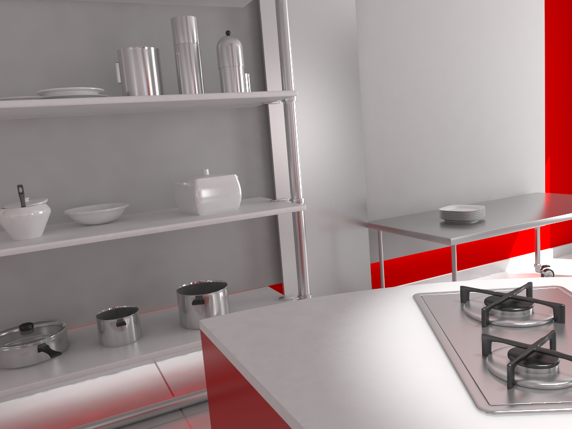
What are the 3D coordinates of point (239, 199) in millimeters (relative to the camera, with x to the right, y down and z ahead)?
(-213, -71, 2286)

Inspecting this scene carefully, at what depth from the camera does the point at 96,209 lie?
2.30 m

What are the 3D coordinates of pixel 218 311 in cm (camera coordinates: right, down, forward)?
(-30, 44, 224)

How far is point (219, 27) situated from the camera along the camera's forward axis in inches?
102

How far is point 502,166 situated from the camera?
3.59 metres

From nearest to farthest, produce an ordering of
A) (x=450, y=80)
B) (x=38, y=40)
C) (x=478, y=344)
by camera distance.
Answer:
(x=478, y=344), (x=38, y=40), (x=450, y=80)

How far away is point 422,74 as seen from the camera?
10.5 ft

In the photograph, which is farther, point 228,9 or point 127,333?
point 228,9

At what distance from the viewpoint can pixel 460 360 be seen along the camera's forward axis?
2.37ft

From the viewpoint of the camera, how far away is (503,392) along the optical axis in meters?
0.63

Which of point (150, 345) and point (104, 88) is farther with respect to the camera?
point (104, 88)

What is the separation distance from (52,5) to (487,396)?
7.84 feet

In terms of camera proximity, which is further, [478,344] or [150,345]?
[150,345]

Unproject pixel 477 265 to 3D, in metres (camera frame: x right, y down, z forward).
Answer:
(1.55, 0.41, 4.00)

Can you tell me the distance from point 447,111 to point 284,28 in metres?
1.45

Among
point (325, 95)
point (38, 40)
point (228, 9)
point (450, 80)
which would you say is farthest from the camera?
point (450, 80)

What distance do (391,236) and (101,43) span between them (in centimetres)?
202

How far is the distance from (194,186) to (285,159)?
2.41ft

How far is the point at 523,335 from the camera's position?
2.58 ft

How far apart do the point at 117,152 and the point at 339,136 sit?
1.23 metres

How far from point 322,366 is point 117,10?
7.16ft

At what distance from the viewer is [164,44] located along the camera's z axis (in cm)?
247

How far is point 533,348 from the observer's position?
671mm
